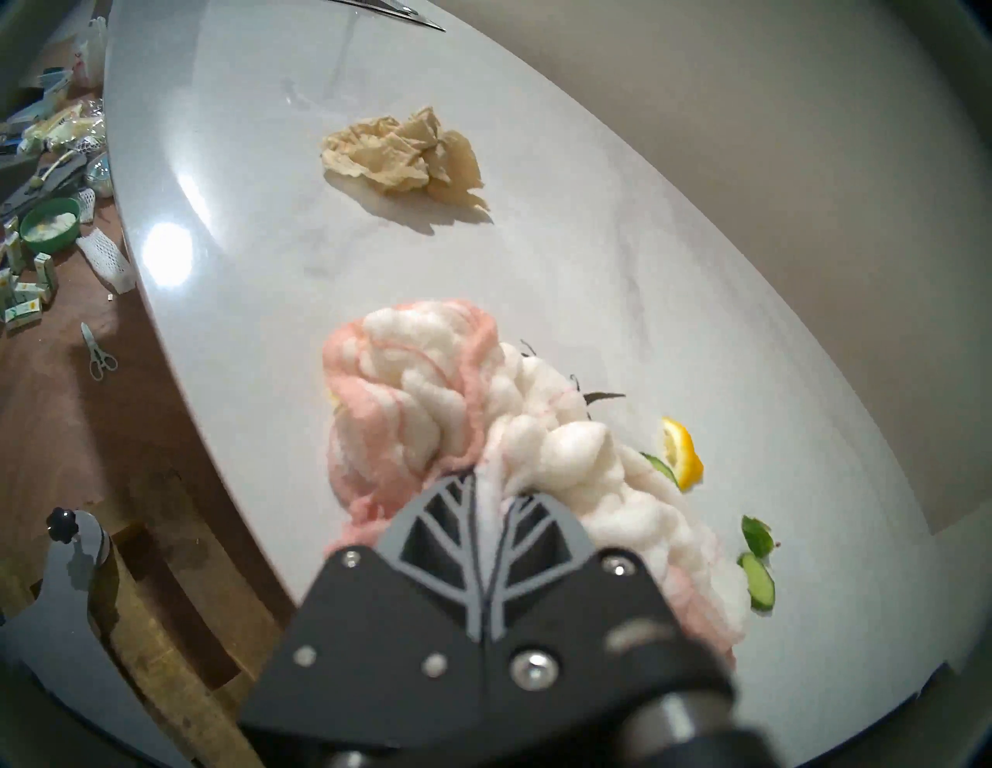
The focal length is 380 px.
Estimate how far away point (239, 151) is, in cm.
15.8
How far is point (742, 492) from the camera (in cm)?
20.1
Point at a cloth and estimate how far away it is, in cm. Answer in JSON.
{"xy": [455, 407], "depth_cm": 10.0}
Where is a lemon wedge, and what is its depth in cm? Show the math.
Location: (679, 450)
Edges: (665, 417), (694, 485)
Size in the image = √((694 − 665)² + (485 − 417)²) = 74 px
Actual size ≈ 3.8 cm
Distance from the camera = focal length × actual size ÷ size in the image = 380 × 3.8 ÷ 74 = 19.5 cm
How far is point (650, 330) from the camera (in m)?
0.257
